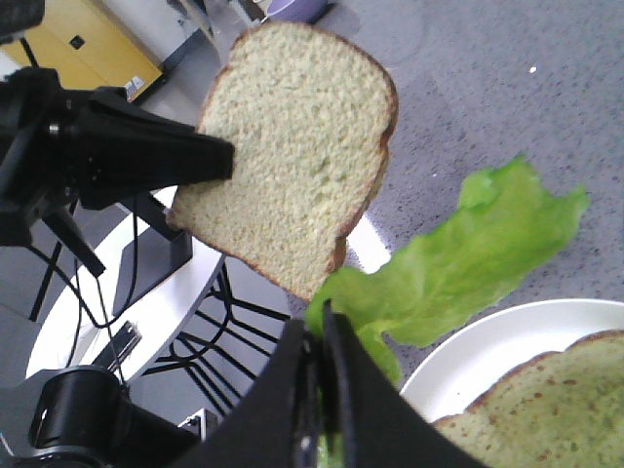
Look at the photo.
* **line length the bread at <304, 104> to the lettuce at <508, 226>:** 0.125 metres
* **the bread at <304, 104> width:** 0.104 metres
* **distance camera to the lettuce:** 0.163 metres
